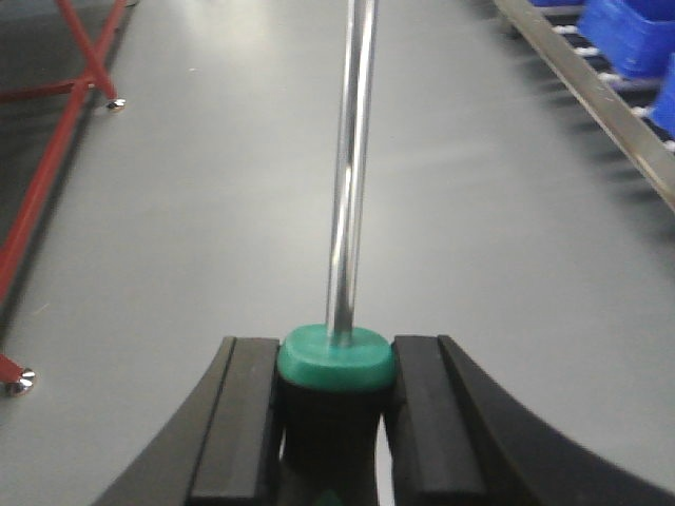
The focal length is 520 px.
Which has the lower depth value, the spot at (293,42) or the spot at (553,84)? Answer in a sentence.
The spot at (293,42) and the spot at (553,84) differ in depth, and the closer of them is the spot at (553,84).
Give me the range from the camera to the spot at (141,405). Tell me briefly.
The depth of the spot at (141,405) is 1.35 metres.
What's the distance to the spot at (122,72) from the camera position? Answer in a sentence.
Judging by eye, the spot at (122,72) is 2.54 metres from the camera.
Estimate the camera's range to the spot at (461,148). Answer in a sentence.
Seen from the camera, the spot at (461,148) lies at a depth of 1.85 metres.
